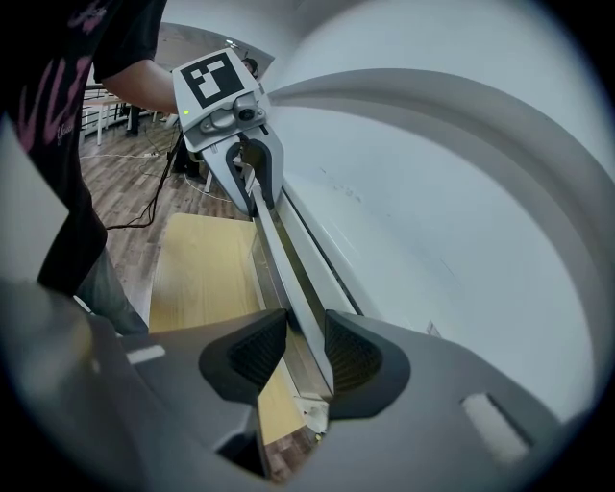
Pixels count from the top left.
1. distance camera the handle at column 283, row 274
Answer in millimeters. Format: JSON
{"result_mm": 129}
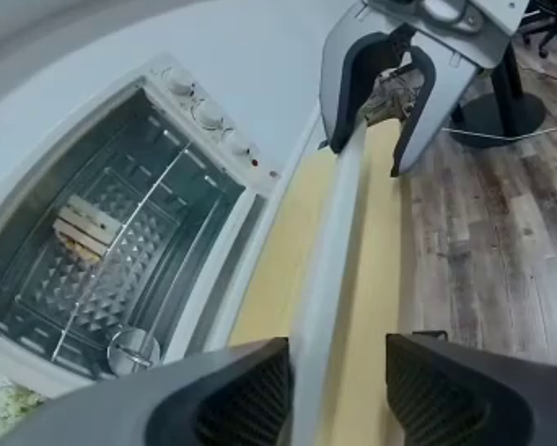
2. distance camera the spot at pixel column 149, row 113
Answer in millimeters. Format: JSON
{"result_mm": 332}
